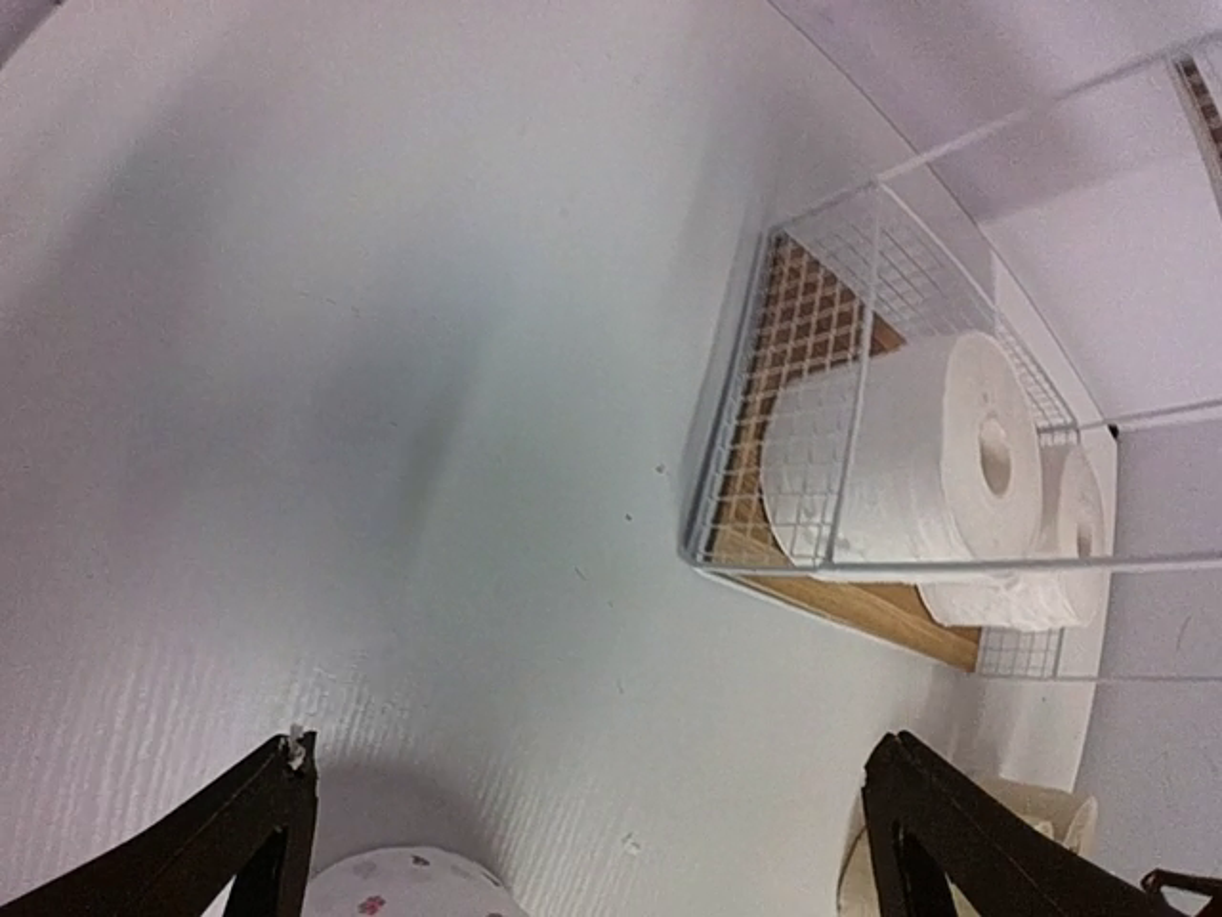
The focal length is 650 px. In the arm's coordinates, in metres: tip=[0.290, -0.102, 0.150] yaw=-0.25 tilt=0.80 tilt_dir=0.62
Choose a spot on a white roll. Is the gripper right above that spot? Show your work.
White roll: at (944, 482)
Where the gripper would land: (361, 641)
Error right in the picture ≈ 0.176 m
Error up in the picture ≈ 0.056 m
Picture right, in the arm's axes = (cos(yaw), sin(yaw)) = (cos(-0.25), sin(-0.25)) = (0.969, -0.247)
Picture up, in the arm's axes = (-sin(yaw), cos(yaw)) = (0.247, 0.969)
Move = error right × picture right + error up × picture up = 0.176 × (0.969, -0.247) + 0.056 × (0.247, 0.969) = (0.184, 0.011) m
Goal = tip + move = (0.290, -0.102) + (0.184, 0.011) = (0.474, -0.091) m
Distance to move = √(0.184² + 0.011²) = 0.184 m
Lined up (within 0.02 m)? 0.184 ≥ 0.02, so no
